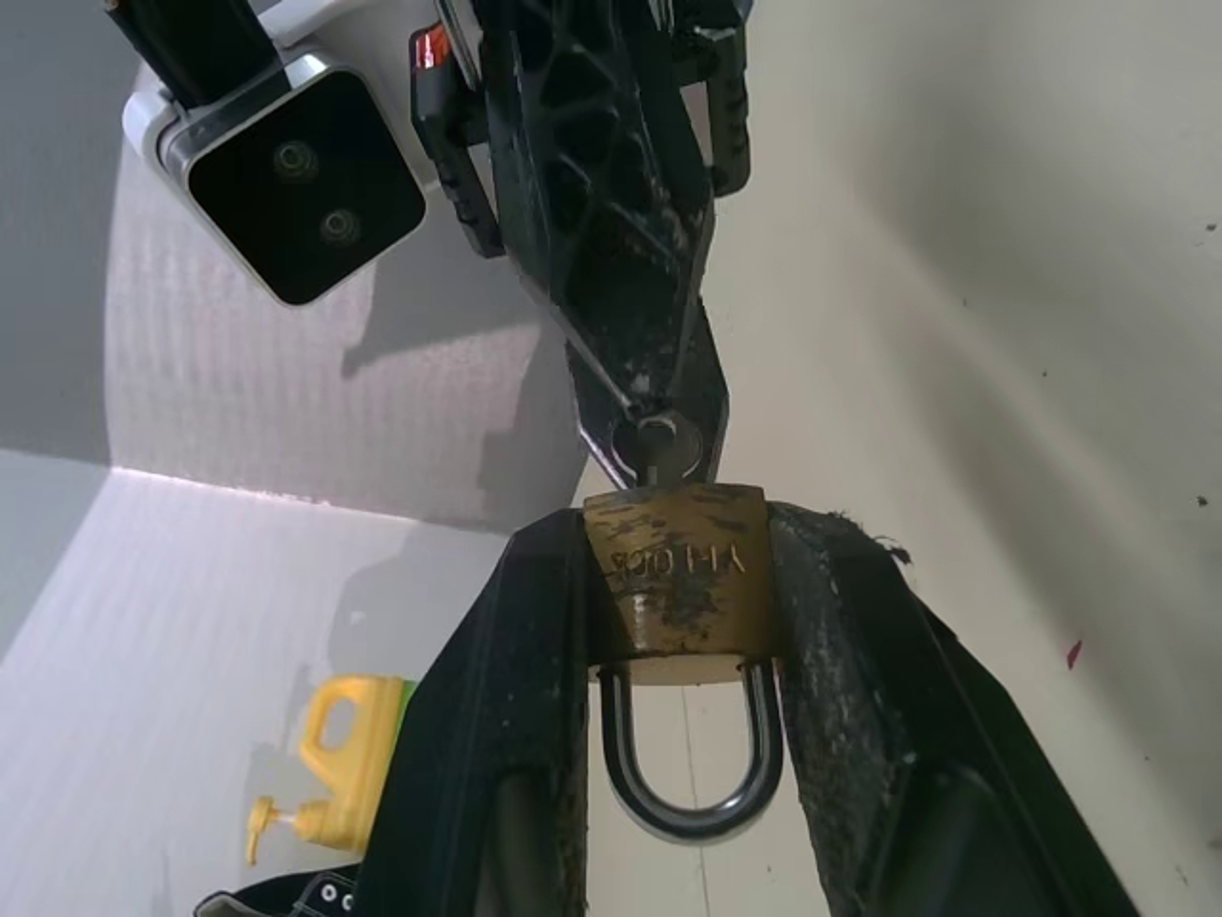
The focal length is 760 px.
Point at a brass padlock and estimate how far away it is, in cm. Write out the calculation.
Location: (684, 602)
Opposite edges: (600, 591), (771, 577)
Apparent size = sqrt((771 - 600)**2 + (591 - 577)**2) = 172 px
Actual size ~ 2.0 cm
Distance = focal length * actual size / apparent size = 760 * 2.0 / 172 = 8.8 cm
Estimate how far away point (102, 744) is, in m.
0.58
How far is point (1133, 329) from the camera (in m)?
0.17
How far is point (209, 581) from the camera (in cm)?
69.3
